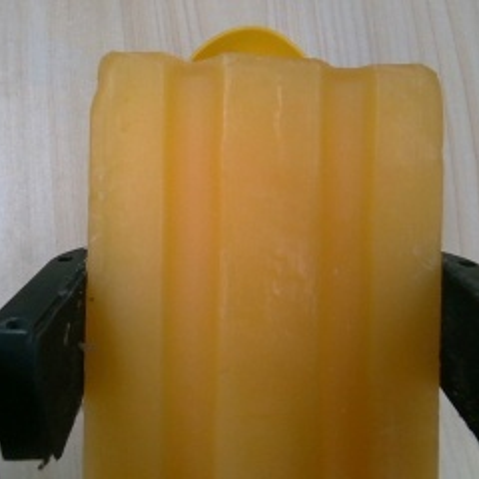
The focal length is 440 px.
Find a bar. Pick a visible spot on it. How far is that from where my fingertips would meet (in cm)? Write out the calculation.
Where the fingertips would meet: pixel (249, 264), depth ≈ 11.2 cm
Bar: pixel (262, 270), depth ≈ 7.9 cm
Forward = object depth - fingertip depth = 7.9 - 11.2 = -3.3 cm
Right of the fingertips ≈ 0.0 cm
Down from the fingertips ≈ -0.1 cm
Total distance = √(forward² + right² + down²) = √((-3.3)² + 0.0² + (-0.1)²) = 3.3 cm
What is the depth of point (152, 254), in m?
0.081
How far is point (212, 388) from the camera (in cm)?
7.9
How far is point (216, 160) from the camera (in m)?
0.079
